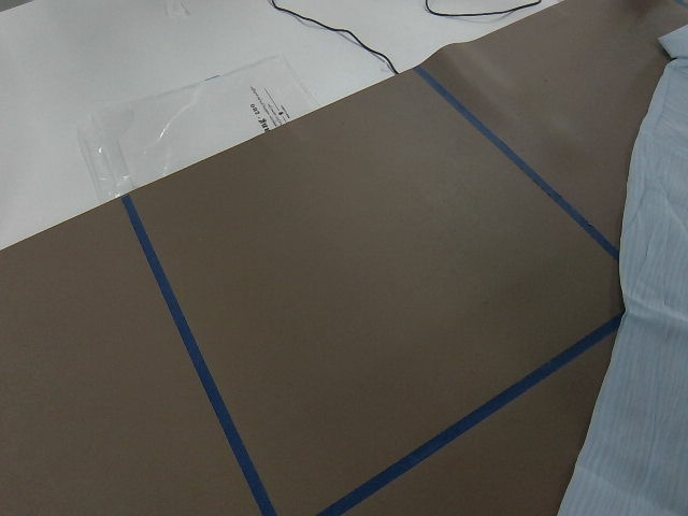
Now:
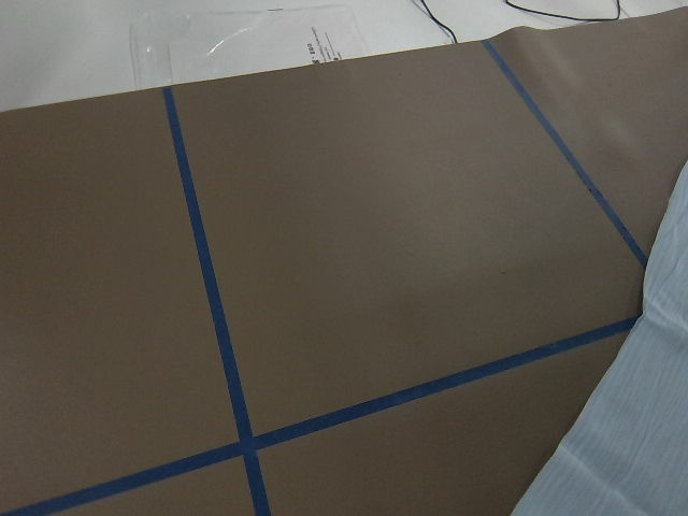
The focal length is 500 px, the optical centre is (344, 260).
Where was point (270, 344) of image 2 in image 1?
[280, 434]
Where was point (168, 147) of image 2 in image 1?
[139, 258]
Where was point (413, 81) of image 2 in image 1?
[357, 128]
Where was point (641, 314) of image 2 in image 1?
[624, 311]
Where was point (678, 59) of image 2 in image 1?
[606, 37]
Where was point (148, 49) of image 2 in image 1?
[100, 150]
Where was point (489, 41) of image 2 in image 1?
[422, 67]
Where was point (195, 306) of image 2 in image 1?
[201, 414]
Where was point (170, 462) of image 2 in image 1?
out of view
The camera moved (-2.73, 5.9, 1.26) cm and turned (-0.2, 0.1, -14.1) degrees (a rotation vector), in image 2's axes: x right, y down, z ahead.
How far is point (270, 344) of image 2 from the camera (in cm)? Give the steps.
In image 1: (280, 434)
Lens distortion: small
With the camera's turn undone = (280, 434) rotated by (0.2, -0.1, 14.1) degrees = (239, 411)
Shift in y = 411 - 344 = 67 px
Pixels from centre = 411 - 260 = 151 px
Depth = (focal length * move down - pixels from centre * move ahead) / shift = (500 * 5.9 - 151 * 1.26) / 67 = (2950 - 190.26) / 67 = 2759.74 / 67 = 41.2 cm
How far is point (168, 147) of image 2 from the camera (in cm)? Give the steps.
In image 1: (139, 258)
Lens distortion: small
With the camera's turn undone = (139, 258) rotated by (0.2, -0.1, 14.1) degrees = (145, 206)
Shift in y = 206 - 147 = 59 px
Pixels from centre = 206 - 260 = -54 px
Depth = (focal length * move down - pixels from centre * move ahead) / shift = (500 * 5.9 - (-54) * 1.26) / 59 = (2950 - (-68.04)) / 59 = 3018.04 / 59 = 51.2 cm
